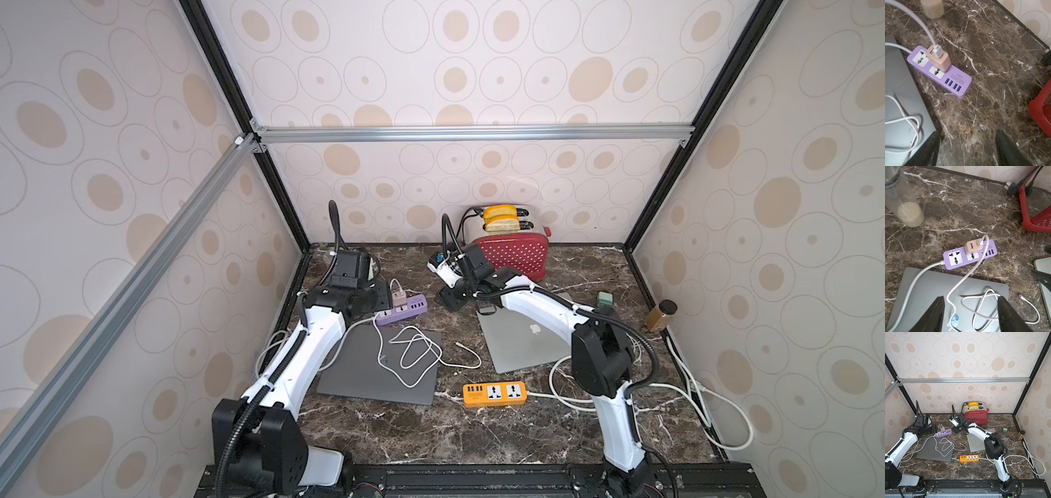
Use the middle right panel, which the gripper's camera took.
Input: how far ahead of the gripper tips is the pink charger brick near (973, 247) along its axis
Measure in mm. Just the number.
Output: 142
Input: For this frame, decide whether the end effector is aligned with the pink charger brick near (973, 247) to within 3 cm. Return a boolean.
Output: true
